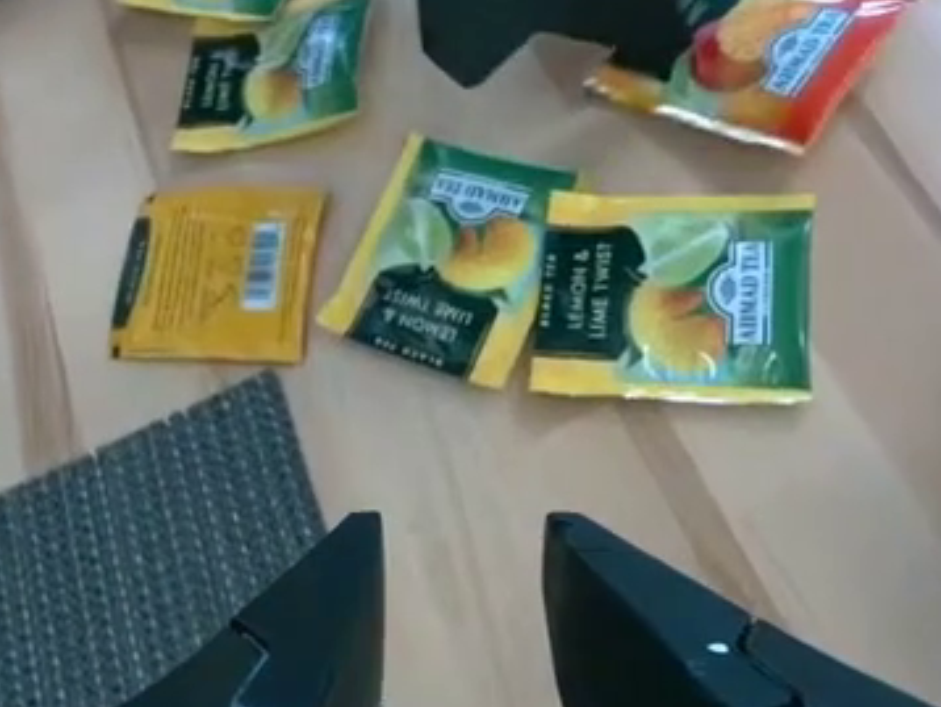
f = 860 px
Input: Does the end effector have to travel left to line up with the orange-yellow mango tea sachet seen at [789, 24]?
(A) No
(B) Yes
Output: (A) No
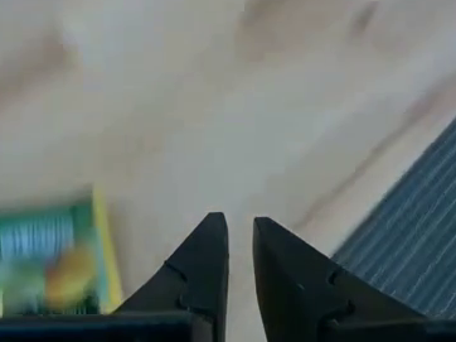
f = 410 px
Input: Does the end effector have to travel left to line up with the stray sachet seen at [37, 245]?
(A) Yes
(B) No
Output: (A) Yes
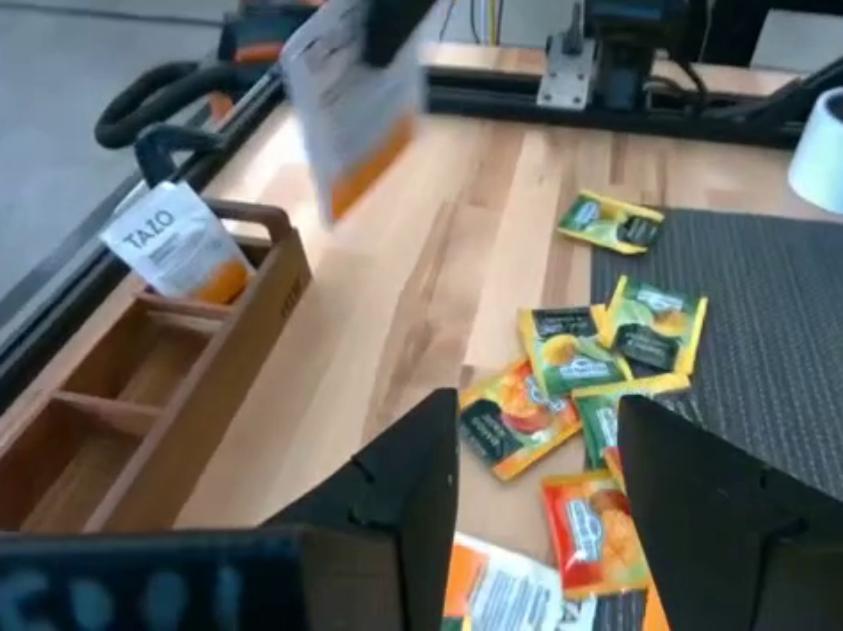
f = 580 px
Input: Does the end effector have to travel left to line up with the wooden tray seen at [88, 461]?
(A) Yes
(B) No
Output: (A) Yes
